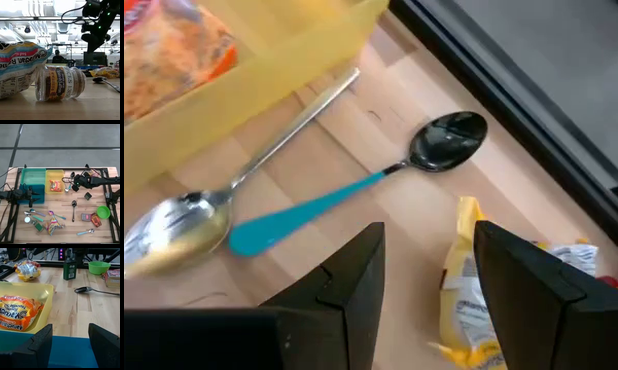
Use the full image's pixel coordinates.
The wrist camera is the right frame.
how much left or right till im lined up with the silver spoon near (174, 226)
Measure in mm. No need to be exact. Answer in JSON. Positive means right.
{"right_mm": -136}

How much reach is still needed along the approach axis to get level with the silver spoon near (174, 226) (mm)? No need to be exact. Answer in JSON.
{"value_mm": 65}

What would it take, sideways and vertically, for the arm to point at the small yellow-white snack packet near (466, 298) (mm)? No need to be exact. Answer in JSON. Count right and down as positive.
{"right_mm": 26, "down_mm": 77}

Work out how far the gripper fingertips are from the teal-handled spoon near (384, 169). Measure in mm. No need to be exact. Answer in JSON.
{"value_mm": 149}

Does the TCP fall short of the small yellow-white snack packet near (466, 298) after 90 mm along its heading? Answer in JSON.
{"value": false}

